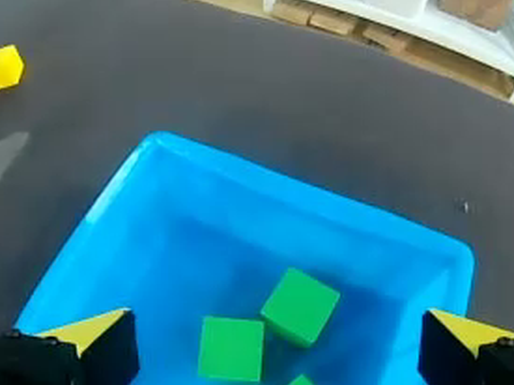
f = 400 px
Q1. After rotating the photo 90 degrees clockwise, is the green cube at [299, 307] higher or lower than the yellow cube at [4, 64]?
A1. lower

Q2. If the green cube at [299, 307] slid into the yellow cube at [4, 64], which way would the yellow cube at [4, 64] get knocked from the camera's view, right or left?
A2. left

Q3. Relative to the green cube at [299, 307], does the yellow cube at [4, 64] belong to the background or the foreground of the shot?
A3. the background

